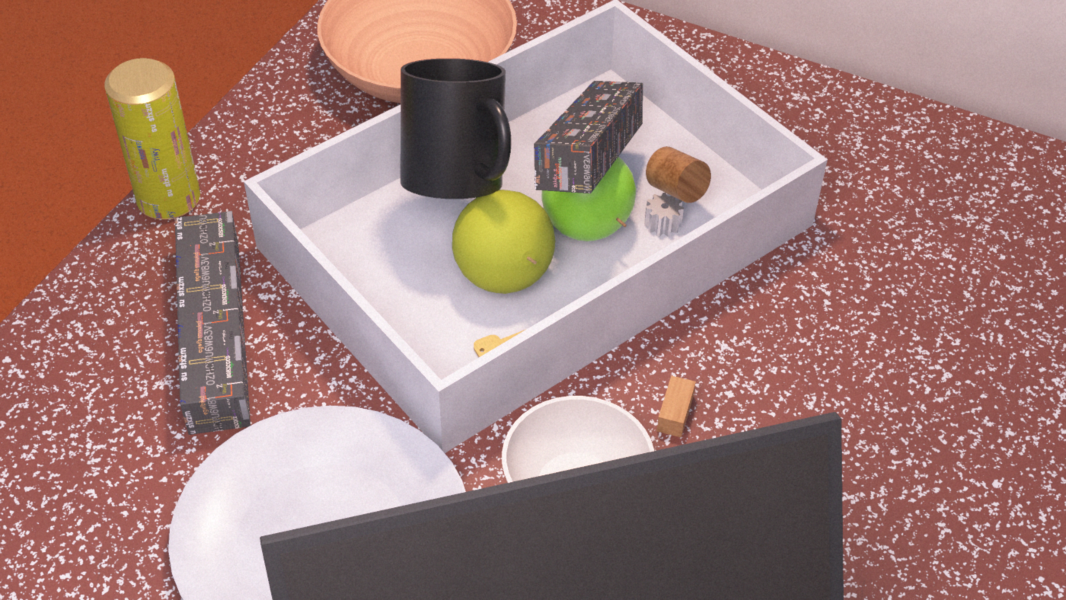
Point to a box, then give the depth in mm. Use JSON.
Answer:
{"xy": [588, 137], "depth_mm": 1057}

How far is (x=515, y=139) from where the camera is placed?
1.27m

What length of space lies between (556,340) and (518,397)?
53mm

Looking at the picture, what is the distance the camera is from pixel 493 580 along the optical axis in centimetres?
82.0

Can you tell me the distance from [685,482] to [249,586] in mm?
328

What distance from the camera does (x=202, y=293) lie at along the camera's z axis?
1.10 m

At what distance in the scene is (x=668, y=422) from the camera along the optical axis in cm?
105.9

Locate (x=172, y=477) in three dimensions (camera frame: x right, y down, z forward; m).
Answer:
(-0.258, 0.127, 1.039)

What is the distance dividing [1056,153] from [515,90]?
1.564 ft

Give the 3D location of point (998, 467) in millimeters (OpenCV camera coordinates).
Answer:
(338, 121, 1053)

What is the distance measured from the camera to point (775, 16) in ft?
4.69

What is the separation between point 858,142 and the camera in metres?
1.28

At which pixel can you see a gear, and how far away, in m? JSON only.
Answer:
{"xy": [663, 215], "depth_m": 1.184}

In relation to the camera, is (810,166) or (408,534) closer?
(408,534)

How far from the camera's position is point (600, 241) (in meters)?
1.19

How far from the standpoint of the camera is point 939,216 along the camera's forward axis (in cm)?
122.0

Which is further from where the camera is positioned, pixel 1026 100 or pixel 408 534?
pixel 1026 100

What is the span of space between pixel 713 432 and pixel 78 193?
161.0 cm

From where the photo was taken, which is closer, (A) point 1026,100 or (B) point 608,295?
(B) point 608,295
